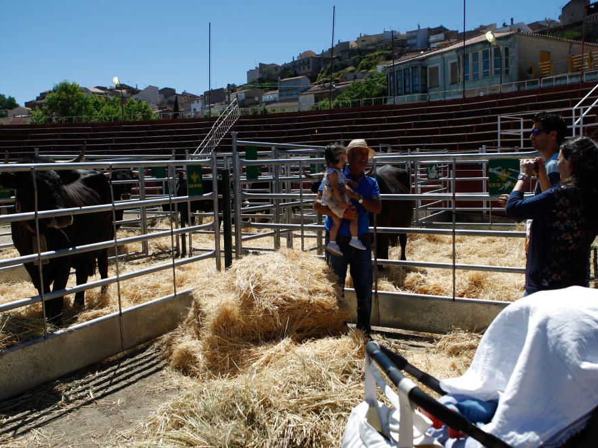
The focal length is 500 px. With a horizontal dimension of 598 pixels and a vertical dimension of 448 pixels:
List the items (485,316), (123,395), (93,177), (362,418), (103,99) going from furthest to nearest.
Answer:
(103,99) → (93,177) → (485,316) → (123,395) → (362,418)

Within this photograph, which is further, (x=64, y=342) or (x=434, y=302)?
(x=434, y=302)

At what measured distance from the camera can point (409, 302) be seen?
4.83m

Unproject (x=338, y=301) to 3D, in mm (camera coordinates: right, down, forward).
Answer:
(318, 632, 4089)

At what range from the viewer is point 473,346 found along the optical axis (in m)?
4.12

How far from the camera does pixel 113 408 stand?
346cm

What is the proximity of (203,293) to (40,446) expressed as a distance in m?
1.69

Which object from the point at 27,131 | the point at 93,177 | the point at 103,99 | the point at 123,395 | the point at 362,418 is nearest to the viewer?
the point at 362,418

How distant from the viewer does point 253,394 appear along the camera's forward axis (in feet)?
9.87

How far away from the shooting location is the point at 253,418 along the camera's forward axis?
9.48ft

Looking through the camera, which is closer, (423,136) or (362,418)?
(362,418)

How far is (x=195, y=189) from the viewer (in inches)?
220

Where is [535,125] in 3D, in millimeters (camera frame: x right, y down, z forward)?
(1455, -605, 3099)

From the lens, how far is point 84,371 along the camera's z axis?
13.3ft

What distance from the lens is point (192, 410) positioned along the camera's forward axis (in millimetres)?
2993

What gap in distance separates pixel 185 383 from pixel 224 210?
2.39 m

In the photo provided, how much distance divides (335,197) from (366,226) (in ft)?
1.37

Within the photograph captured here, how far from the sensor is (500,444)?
1476 millimetres

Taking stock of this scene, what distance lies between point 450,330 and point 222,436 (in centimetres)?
266

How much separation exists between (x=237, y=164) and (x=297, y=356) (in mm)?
2951

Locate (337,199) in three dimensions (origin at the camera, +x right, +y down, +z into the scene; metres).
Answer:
(0.30, -0.19, 3.88)

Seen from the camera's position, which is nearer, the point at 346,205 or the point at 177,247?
the point at 346,205

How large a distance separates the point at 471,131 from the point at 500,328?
2078 centimetres
